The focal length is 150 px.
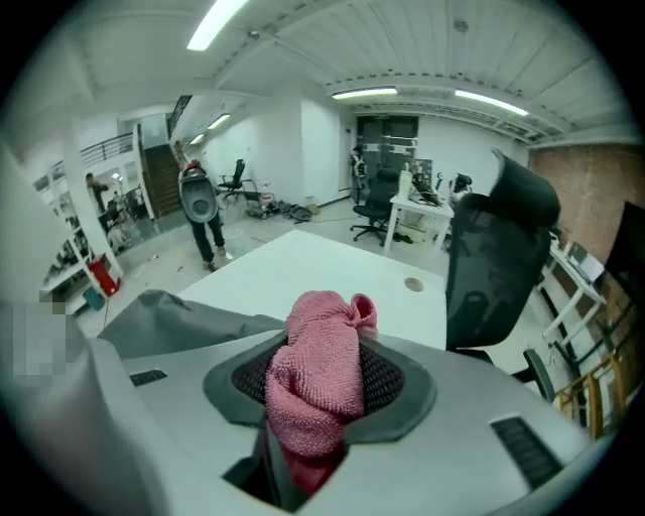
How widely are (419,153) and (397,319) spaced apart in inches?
192.40

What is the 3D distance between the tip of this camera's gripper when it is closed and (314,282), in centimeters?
29.3

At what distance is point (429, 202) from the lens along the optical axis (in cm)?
125.5

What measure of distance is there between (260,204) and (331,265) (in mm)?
2921

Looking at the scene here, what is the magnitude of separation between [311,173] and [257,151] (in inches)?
65.21

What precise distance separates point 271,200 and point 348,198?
8.340 feet

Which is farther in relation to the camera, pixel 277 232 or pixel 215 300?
pixel 277 232

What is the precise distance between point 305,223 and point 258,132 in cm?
271.0

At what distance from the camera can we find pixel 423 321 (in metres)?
0.281

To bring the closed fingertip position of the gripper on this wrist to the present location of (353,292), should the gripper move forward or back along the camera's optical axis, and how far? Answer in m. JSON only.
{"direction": "forward", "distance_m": 0.261}

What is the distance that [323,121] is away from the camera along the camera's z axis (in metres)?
2.781

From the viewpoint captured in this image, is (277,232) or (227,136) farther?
(227,136)

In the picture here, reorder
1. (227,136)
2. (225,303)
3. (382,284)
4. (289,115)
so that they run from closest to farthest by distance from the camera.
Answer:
(225,303) → (382,284) → (289,115) → (227,136)

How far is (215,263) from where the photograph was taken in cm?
173.4

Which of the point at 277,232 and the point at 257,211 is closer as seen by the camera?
the point at 277,232

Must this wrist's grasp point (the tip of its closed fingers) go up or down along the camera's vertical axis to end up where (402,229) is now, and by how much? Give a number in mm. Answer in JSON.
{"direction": "up", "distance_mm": 479}

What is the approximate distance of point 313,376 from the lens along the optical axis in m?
0.067

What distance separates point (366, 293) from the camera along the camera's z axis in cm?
36.2

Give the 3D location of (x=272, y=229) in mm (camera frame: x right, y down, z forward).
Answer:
(-838, -463, 2635)

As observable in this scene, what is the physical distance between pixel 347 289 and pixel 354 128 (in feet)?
17.818

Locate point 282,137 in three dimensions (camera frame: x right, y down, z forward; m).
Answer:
(-0.788, -2.518, 2.740)

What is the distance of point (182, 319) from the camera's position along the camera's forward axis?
0.163 meters

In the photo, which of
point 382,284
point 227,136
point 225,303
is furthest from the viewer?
point 227,136

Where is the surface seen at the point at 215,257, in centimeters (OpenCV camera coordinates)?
(-143.3, 3.2, 185.7)

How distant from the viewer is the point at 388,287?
37.7 cm

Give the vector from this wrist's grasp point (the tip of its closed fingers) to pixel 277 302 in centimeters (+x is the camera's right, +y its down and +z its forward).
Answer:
(-9.1, 5.8, 23.3)

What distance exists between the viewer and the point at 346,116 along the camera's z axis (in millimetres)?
3361
